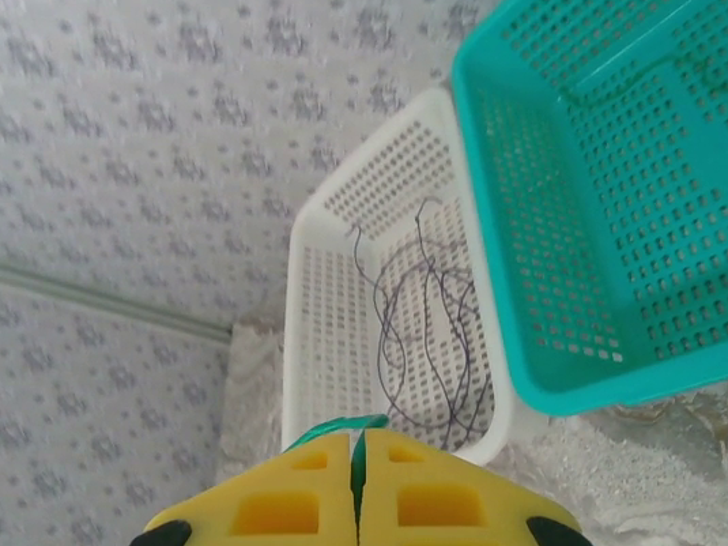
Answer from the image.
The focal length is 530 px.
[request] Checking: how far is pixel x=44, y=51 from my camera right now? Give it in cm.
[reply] 51.1cm.
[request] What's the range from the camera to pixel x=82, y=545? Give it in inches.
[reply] 29.3in.
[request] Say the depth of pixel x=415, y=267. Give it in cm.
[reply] 59.4cm.
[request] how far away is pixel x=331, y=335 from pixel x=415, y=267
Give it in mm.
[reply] 120mm.
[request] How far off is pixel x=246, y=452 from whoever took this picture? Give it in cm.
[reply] 78.4cm.
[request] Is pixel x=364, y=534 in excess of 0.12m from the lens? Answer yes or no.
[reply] No.
